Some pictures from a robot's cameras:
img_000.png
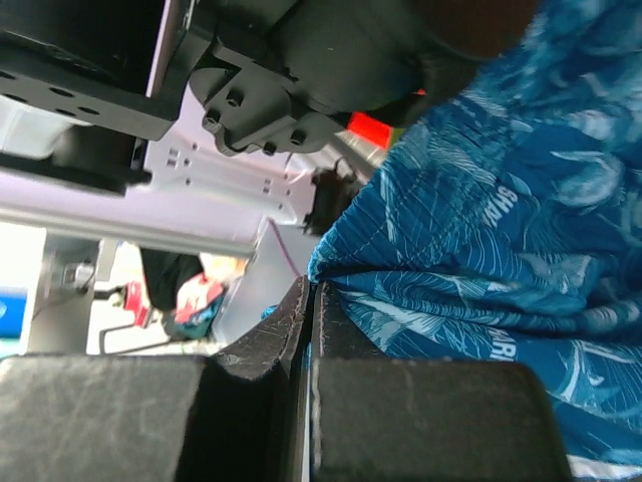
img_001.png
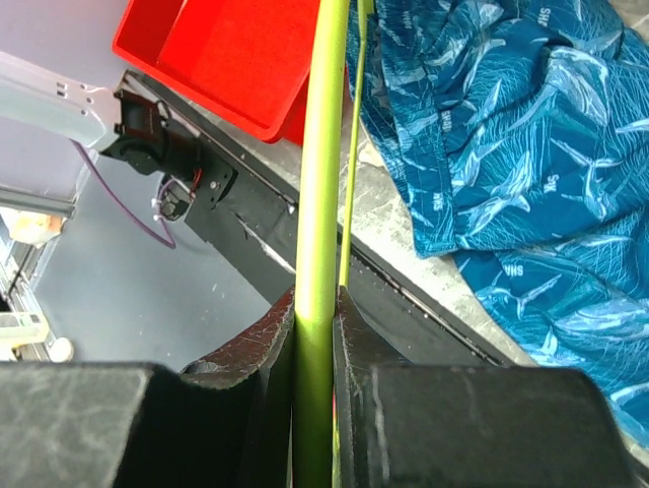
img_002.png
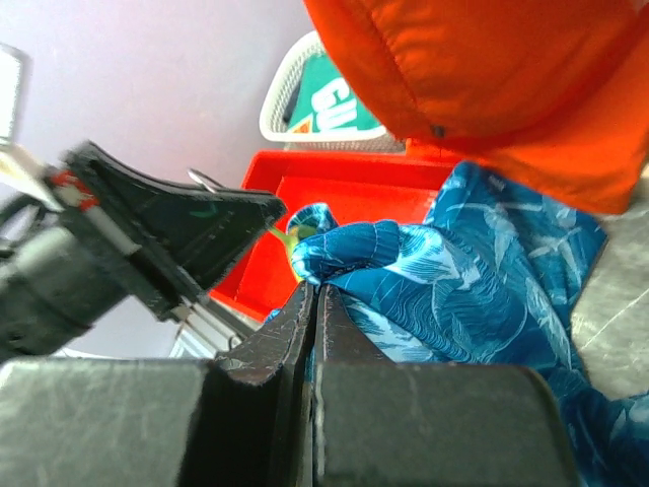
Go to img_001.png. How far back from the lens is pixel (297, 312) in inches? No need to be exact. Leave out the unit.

4

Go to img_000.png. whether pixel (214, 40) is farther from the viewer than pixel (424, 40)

Yes.

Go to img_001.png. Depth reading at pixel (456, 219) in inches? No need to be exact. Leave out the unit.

14

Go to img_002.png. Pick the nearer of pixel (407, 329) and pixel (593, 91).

pixel (407, 329)

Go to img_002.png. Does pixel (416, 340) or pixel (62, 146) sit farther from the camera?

pixel (62, 146)

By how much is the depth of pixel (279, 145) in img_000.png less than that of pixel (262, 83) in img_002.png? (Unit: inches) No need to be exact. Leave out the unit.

26

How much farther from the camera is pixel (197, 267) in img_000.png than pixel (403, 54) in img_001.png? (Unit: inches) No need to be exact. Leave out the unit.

21

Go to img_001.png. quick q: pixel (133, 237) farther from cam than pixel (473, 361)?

Yes.

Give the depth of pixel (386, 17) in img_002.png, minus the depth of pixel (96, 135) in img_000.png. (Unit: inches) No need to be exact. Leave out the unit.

-2

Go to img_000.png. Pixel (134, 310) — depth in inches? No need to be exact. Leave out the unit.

52

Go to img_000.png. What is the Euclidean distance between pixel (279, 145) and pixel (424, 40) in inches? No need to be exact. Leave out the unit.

4

